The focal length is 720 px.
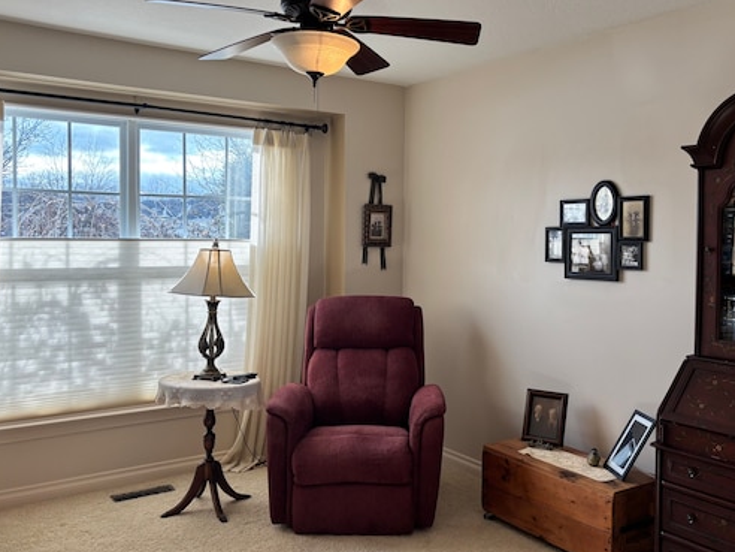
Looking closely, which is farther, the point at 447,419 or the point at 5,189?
the point at 447,419

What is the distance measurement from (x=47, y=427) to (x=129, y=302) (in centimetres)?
81

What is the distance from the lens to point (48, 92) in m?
4.07

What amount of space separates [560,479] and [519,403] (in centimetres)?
92

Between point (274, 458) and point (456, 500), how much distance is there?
43.5 inches

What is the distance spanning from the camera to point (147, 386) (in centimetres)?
446

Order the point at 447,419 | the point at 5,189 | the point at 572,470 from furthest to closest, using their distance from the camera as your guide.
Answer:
the point at 447,419 → the point at 5,189 → the point at 572,470

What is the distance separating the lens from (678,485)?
2803 millimetres

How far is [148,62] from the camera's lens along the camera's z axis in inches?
163

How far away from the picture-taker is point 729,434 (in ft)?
8.55

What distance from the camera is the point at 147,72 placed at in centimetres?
413

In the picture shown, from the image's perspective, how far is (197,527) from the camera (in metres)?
3.72

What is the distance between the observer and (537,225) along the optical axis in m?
4.05

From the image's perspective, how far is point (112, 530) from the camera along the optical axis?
3.69 metres

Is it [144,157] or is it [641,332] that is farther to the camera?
[144,157]

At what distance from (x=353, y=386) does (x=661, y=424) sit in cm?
176

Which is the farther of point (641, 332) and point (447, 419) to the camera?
point (447, 419)

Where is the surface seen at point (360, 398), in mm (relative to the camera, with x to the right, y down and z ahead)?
(-35, 685, 4056)

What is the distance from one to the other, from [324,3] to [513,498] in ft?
8.27

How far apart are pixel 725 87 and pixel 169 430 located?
3617 millimetres

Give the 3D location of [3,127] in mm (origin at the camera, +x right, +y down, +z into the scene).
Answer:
(-1955, -798, 3932)

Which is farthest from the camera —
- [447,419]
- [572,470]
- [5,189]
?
[447,419]

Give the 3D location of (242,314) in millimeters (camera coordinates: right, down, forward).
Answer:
(-814, 252, 4757)
